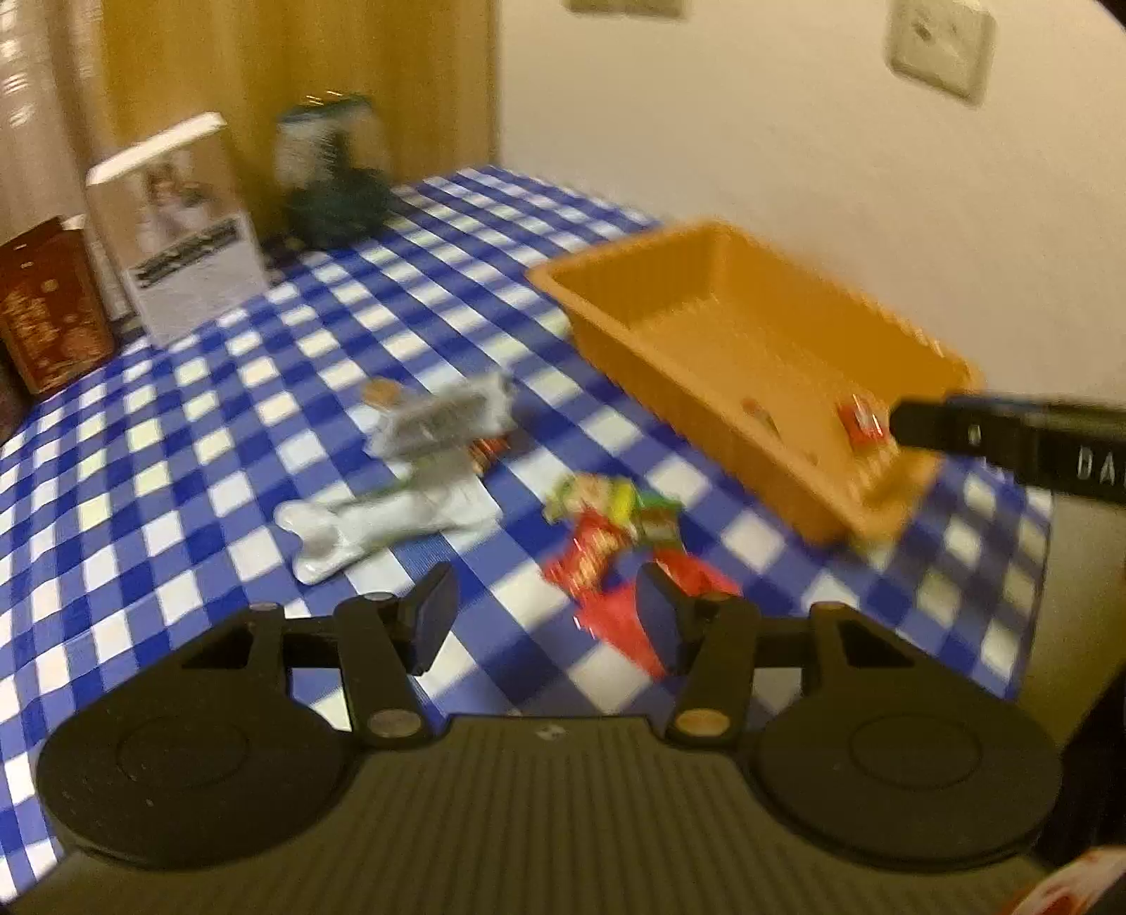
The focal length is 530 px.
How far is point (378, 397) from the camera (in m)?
0.340
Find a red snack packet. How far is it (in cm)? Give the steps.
Position in the image: (580, 570)
Edge pixels: (564, 590), (610, 521)
Apparent size = sqrt((610 - 564)^2 + (590 - 521)^2) = 83 px
Actual size: about 4.2 cm
Distance = focal length * actual size / apparent size = 530 * 4.2 / 83 = 26.8 cm
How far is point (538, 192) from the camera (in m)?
0.631
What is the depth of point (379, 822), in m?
0.042
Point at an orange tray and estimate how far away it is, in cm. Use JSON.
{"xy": [697, 319], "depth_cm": 42.3}
